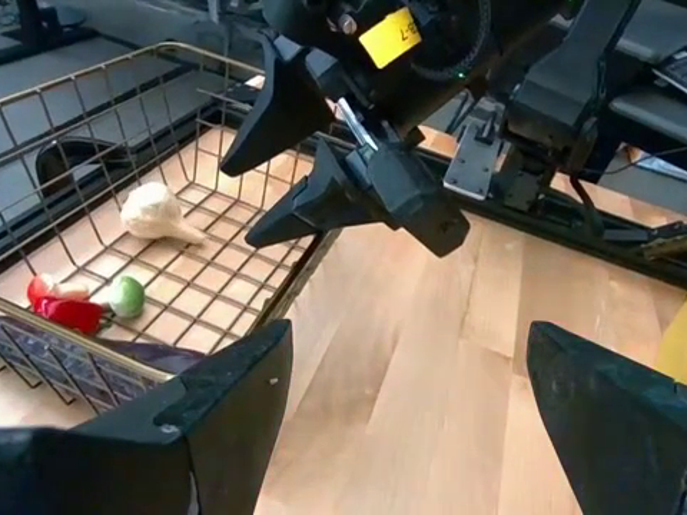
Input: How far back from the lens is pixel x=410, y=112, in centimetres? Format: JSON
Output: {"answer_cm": 21.7}
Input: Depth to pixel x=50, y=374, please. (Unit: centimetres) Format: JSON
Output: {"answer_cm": 27.5}
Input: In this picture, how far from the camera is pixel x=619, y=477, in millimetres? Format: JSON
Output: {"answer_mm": 70}
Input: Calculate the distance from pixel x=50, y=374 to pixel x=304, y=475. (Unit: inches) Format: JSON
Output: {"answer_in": 6.2}
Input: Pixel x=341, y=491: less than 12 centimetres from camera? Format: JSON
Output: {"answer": false}
